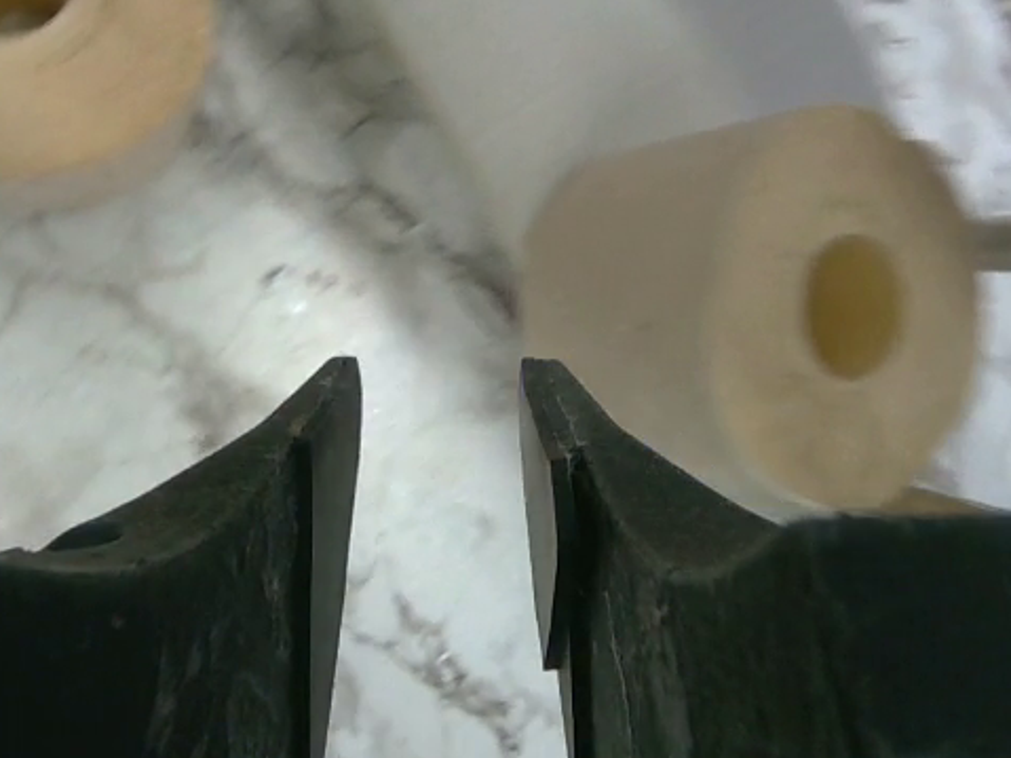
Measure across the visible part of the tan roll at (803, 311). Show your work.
Actual size ≈ 14.7 cm
Endpoints: (526, 340), (975, 294)
Apparent size = √((975 - 526)² + (340 - 294)²) = 451 px
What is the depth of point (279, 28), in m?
0.342
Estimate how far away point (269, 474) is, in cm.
9.1
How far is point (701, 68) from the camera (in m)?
0.345
